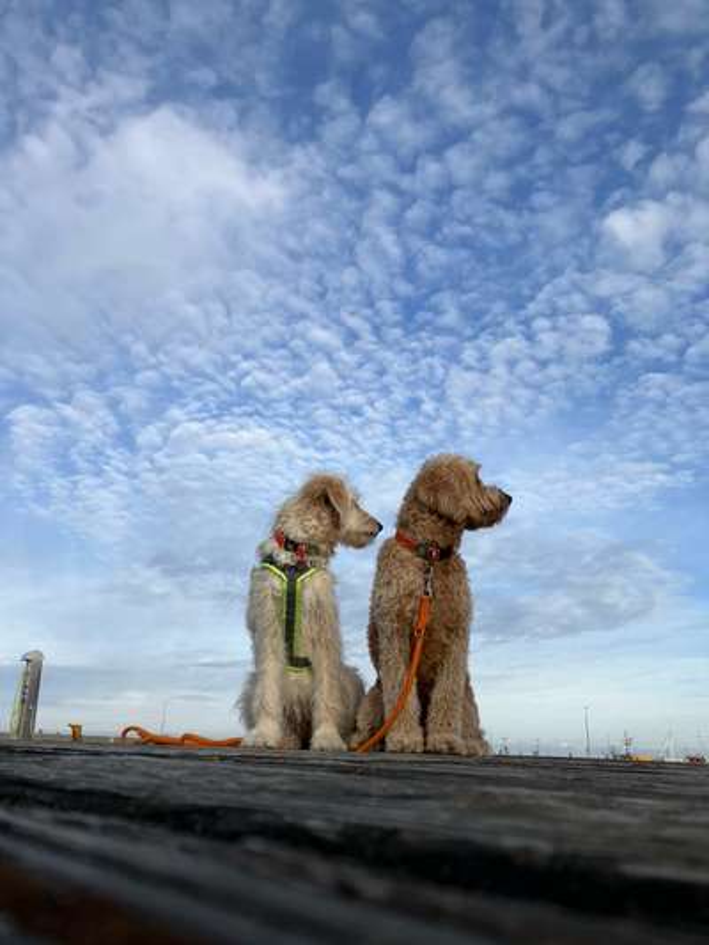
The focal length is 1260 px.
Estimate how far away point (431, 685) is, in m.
2.933
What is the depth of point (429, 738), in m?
2.789
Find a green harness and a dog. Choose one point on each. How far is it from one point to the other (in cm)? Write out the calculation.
Green harness: at (291, 609), depth ≈ 287.8 cm
Dog: at (451, 610), depth ≈ 289.4 cm
Difference in the image plane ≈ 36.5 cm
Depth difference = 289.4 - 287.8 = 1.6 cm
Total distance = √(difference in the image plane² + depth difference²) = √(36.5² + 1.6²) = 36.5 cm
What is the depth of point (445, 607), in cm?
289.4
